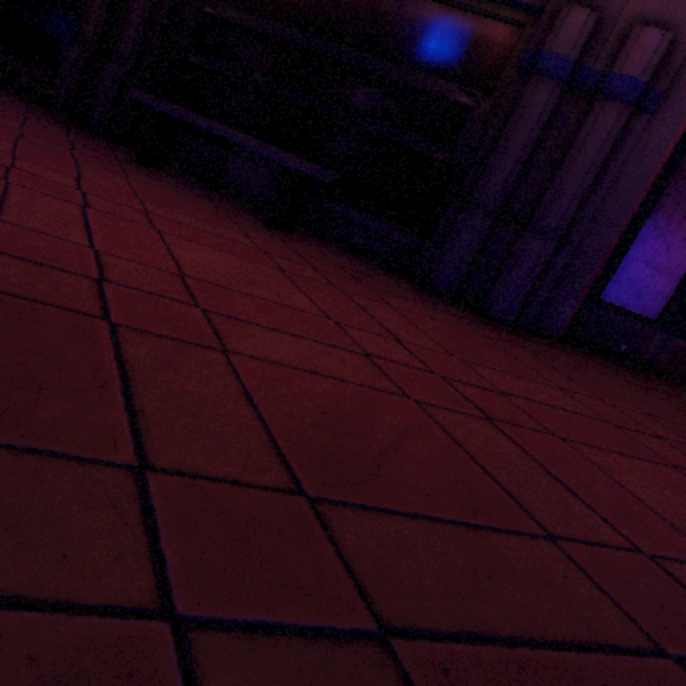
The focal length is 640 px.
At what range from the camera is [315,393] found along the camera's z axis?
93.0 inches

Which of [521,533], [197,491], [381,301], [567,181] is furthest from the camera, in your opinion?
[567,181]

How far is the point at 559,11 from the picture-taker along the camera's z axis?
5857 mm

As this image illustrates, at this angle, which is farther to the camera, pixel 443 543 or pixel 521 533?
pixel 521 533

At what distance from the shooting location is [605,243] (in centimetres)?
638

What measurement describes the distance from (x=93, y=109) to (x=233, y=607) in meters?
7.44

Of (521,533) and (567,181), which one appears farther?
(567,181)

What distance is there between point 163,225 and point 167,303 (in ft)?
5.26

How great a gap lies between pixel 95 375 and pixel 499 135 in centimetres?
537

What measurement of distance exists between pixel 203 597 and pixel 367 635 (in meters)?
0.34

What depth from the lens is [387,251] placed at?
680 centimetres

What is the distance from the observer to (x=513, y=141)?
611 centimetres

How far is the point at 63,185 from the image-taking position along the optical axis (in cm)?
387

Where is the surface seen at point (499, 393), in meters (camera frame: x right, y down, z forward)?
(0.80, 0.28, 3.60)

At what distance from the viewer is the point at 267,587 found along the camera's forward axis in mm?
1231

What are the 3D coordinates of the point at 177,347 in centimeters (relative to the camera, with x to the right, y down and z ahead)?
(-59, 2, 218)

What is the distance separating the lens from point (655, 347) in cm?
735

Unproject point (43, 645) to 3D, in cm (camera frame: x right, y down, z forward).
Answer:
(-44, 45, 87)

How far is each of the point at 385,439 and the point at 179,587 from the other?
1.21m

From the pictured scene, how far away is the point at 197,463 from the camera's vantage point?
154 cm

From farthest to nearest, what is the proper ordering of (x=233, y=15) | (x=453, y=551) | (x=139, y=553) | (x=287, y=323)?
(x=233, y=15), (x=287, y=323), (x=453, y=551), (x=139, y=553)

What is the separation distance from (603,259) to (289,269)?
3.43m

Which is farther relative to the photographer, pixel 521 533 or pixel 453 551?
pixel 521 533
